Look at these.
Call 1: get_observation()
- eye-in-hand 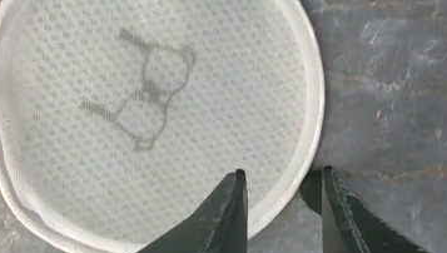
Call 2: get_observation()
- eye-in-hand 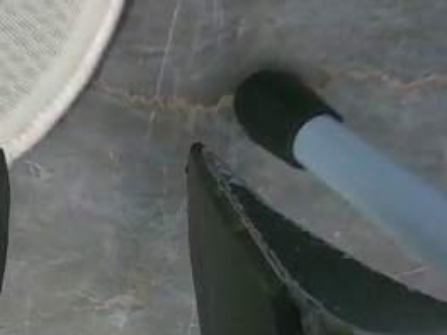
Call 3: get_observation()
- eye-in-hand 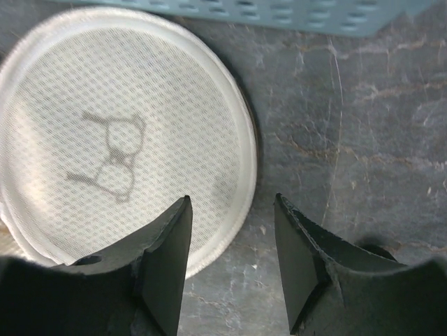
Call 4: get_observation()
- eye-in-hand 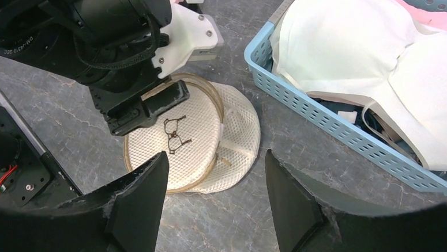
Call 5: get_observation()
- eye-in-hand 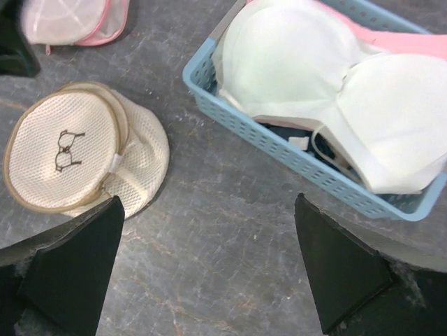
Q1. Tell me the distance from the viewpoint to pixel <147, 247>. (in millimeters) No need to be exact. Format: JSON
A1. {"result_mm": 374}

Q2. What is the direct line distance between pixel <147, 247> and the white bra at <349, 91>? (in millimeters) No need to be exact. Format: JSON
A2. {"result_mm": 300}

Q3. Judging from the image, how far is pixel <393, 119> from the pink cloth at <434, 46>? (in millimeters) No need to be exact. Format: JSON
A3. {"result_mm": 104}

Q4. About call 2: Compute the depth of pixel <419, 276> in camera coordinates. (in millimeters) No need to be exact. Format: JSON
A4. {"result_mm": 224}

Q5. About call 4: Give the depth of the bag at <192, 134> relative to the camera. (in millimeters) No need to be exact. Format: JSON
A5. {"result_mm": 341}

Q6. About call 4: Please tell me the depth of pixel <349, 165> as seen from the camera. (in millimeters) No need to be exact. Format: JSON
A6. {"result_mm": 347}

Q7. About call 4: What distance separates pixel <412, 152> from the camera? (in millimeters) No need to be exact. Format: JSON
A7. {"result_mm": 320}

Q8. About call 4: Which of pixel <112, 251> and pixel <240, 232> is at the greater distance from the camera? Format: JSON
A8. {"result": "pixel <240, 232>"}

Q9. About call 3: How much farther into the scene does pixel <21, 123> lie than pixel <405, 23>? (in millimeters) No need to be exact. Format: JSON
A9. {"result_mm": 33}

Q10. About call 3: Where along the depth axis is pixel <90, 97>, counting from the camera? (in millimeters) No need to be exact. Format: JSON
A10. {"result_mm": 177}

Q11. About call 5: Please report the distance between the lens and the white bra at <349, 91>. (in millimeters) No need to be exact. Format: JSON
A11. {"result_mm": 336}

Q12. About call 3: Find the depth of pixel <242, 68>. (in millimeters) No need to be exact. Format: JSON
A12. {"result_mm": 166}

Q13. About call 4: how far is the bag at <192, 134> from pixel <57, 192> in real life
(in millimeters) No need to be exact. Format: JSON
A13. {"result_mm": 252}

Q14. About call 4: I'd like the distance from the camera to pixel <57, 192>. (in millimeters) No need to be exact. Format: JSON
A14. {"result_mm": 395}

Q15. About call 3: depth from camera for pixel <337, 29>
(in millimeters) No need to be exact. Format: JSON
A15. {"result_mm": 140}

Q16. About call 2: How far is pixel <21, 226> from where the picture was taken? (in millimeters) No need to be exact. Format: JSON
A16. {"result_mm": 205}

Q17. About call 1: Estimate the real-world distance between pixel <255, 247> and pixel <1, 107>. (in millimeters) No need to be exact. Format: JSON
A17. {"result_mm": 135}

